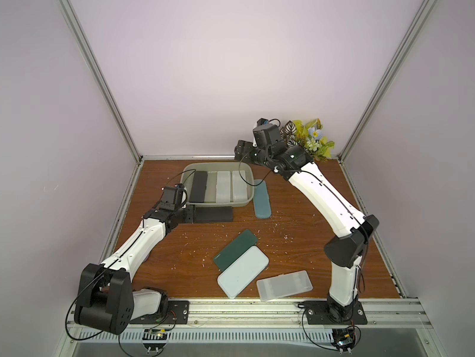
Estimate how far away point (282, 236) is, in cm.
93.3
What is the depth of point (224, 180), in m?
1.103
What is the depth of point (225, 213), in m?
0.996
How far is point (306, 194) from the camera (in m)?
0.526
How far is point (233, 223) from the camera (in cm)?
97.6
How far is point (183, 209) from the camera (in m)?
0.787
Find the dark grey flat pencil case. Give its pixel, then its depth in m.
(222, 213), 0.990 m
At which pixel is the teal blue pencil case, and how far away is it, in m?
(261, 198), 1.044 m
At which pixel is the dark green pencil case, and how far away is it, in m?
(242, 244), 0.898 m
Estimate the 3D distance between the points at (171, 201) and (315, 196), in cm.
41.8
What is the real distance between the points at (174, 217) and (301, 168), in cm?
38.6
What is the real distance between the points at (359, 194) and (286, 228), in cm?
48.0
